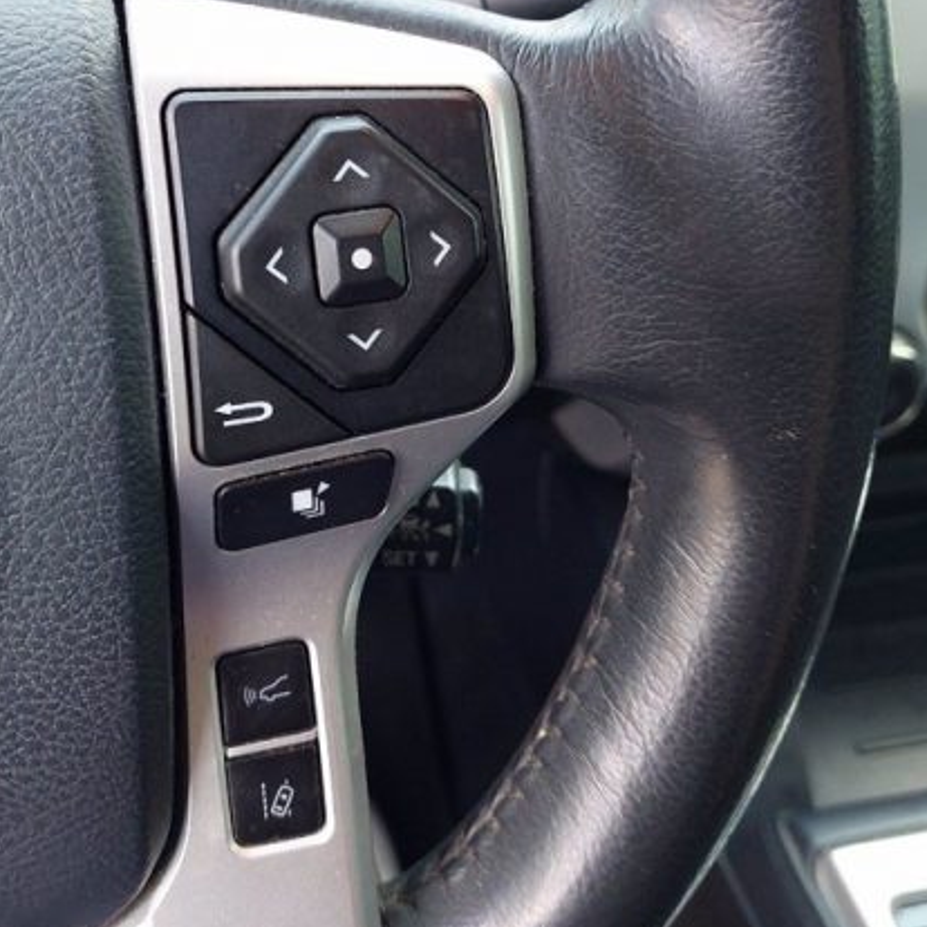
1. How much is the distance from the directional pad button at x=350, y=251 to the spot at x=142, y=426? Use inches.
1.5 in
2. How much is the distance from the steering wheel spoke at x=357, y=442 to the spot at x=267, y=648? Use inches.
1.4 in
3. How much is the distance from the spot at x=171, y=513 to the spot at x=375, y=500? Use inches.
1.2 in
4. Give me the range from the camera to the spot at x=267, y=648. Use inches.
14.1 in
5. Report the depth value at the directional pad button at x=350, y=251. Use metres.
0.342 m
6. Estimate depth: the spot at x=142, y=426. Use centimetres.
34.0 cm
